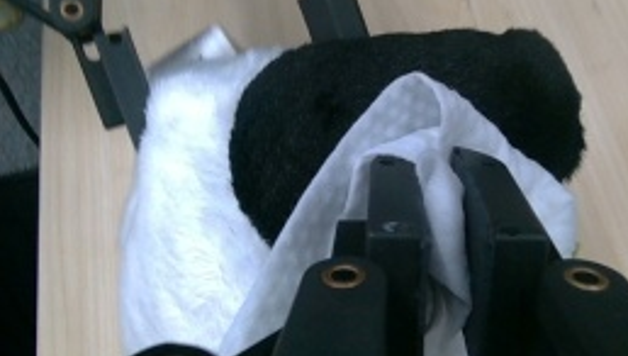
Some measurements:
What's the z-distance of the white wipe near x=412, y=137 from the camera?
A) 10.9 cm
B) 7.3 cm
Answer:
A) 10.9 cm
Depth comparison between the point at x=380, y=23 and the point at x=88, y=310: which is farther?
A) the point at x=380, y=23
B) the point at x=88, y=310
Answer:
A) the point at x=380, y=23
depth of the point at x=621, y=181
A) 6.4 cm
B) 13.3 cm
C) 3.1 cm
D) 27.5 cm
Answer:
D) 27.5 cm
